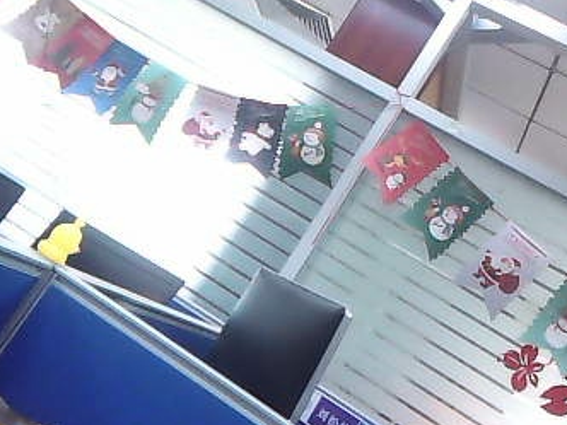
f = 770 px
Q1. Distance, the surface at x=243, y=60 to the surface at x=298, y=263, in meters?
A1. ~0.88m

Q2. Work out how far the surface at x=192, y=219 is from the camera's viewpoint. Give it in meters.
A2. ~2.85m

Q3. Is the surface at x=91, y=115 at less than 2.3m from the camera? Write 1 for yes and 0 for no.
A3. 0

Q4. does the surface at x=151, y=371 sit further than 0.5m away from the lens
Write 1 for yes and 0 for no.
A4. 1

Q5. Along the viewing direction, how far away is the surface at x=139, y=232, in meters?
A5. ~2.85m

